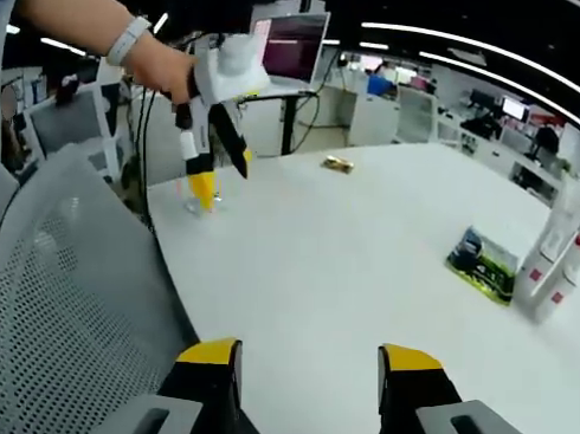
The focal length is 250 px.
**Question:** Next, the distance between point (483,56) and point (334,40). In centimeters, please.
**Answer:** 339.5

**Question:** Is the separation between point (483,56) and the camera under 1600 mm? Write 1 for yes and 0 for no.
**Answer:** 0

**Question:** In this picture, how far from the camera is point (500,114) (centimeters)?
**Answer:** 314.7

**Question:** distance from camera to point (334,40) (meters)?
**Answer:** 4.409

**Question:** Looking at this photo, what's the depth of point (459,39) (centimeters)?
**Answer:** 301.7

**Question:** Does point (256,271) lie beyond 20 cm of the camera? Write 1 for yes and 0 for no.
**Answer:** 1

